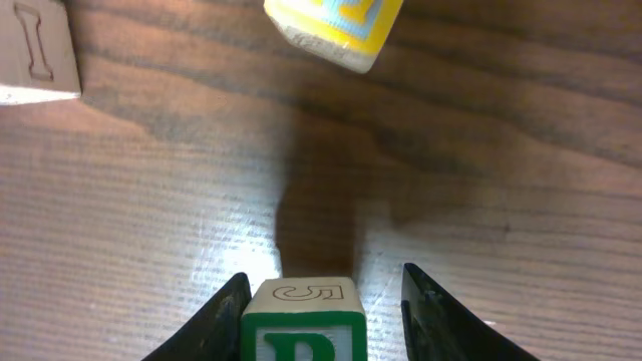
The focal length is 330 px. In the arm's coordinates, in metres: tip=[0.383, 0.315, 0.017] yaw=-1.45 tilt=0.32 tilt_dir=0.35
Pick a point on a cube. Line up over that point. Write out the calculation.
Cube: at (304, 315)
Spot straight below the gripper: (316, 298)
Error right in the picture: about 0.000 m
Error up in the picture: about 0.008 m (measured in the arm's xy plane; from this camera angle, the point appears below the landing spot)
Picture right, in the arm's axes = (cos(yaw), sin(yaw)) = (cos(-1.45), sin(-1.45)) = (0.121, -0.993)
Picture up, in the arm's axes = (-sin(yaw), cos(yaw)) = (0.993, 0.121)
Move = error right * picture right + error up * picture up = 0.000 * (0.121, -0.993) + 0.008 * (0.993, 0.121) = (0.008, 0.001) m
Target = tip + move = (0.383, 0.315) + (0.008, 0.001) = (0.391, 0.316) m
Distance to move = sqrt(0.008^2 + 0.001^2) = 0.008 m
Lined up to begin with (within 0.02 m)? 0.008 < 0.02, so yes
